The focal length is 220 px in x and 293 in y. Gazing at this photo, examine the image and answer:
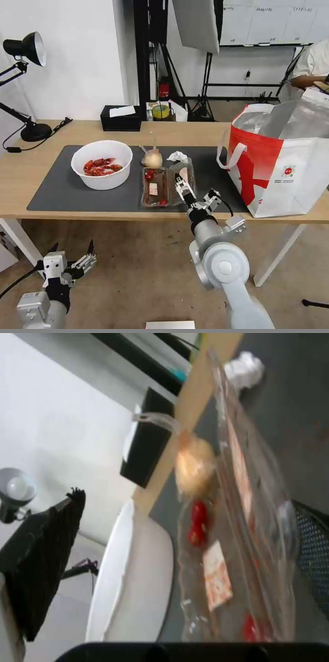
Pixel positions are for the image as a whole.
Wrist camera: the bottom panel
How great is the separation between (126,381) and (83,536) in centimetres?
58.8

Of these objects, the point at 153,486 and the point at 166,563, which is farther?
the point at 153,486

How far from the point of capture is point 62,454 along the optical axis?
86.7 centimetres

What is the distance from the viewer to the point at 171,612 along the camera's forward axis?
34.8 centimetres

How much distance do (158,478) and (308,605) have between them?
20.69 inches

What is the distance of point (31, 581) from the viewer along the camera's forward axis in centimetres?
7.9

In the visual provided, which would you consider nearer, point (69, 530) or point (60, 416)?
point (69, 530)

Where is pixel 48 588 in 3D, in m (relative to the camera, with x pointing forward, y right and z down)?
(0.089, -0.047, 0.028)

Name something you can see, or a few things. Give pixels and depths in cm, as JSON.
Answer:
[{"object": "tray", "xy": [230, 539], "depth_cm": 26.7}]

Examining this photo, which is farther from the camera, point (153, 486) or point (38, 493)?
point (38, 493)

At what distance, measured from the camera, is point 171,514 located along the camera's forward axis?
46.8cm

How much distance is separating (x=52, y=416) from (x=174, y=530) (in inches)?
24.37

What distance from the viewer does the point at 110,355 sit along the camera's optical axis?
95.5 centimetres

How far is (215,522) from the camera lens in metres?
0.306

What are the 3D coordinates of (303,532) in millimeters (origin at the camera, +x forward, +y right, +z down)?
(94, 59, 11)

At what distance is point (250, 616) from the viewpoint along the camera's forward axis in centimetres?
20.7

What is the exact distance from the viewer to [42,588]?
8.5cm

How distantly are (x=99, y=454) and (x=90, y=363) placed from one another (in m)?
0.257
